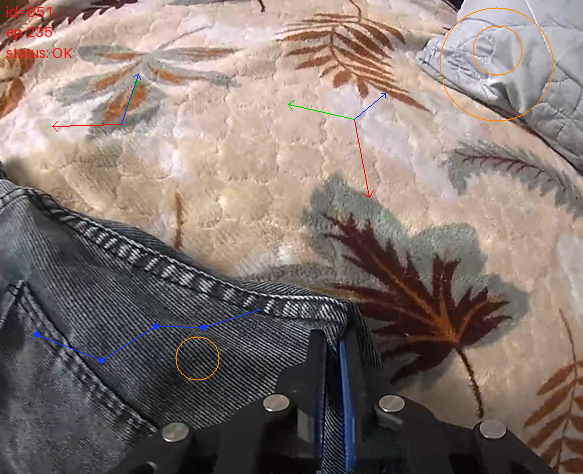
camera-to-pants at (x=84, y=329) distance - 9.7 cm.
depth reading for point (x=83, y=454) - 8.1 cm.
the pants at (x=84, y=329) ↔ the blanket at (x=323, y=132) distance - 17.7 cm.
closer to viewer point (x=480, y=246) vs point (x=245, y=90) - Point (x=480, y=246).
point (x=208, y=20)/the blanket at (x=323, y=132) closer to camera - The blanket at (x=323, y=132).
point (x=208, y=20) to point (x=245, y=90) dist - 12.7 cm.
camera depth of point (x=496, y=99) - 24.6 cm.
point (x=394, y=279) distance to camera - 16.9 cm.
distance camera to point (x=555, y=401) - 14.2 cm.
